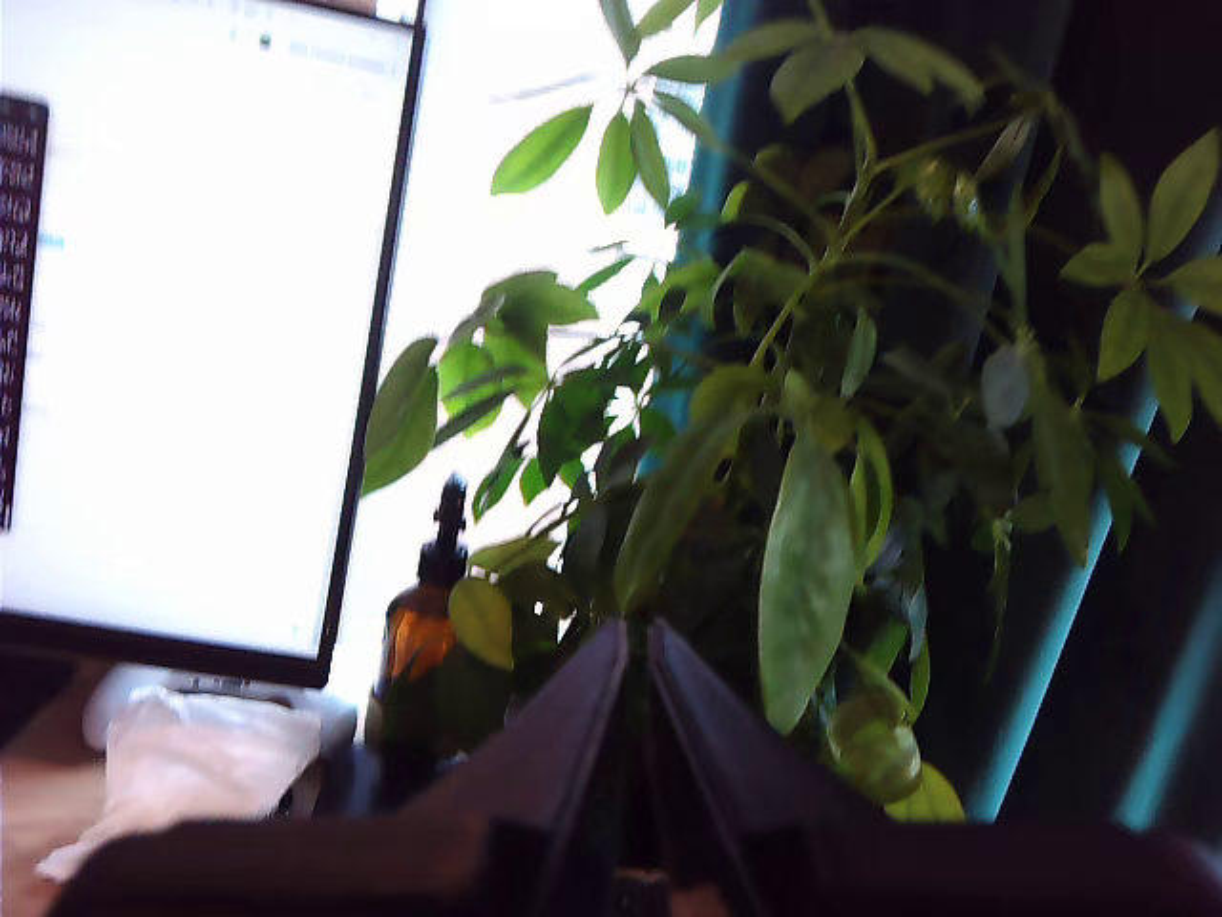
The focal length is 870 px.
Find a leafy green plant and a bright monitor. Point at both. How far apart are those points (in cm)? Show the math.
Leafy green plant: at (802, 440), depth ≈ 25.2 cm
Bright monitor: at (191, 323), depth ≈ 40.9 cm
Difference across the image ≈ 26.1 cm
Depth difference = 40.9 - 25.2 = 15.7 cm
Straight-line distance = sqrt(difference across the image^2 + depth difference^2) = sqrt(26.1^2 + 15.7^2) = 30.5 cm
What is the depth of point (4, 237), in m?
0.396
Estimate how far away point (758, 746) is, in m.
0.091
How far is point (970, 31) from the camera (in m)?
0.495
